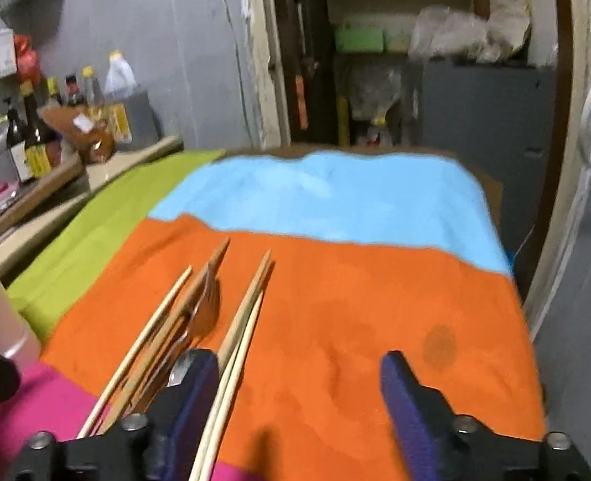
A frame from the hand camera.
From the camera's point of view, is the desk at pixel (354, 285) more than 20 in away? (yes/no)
No
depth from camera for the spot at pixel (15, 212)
Approximately 434 mm
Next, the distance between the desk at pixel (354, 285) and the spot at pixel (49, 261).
Approximately 344 mm
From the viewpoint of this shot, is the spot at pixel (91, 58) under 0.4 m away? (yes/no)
No
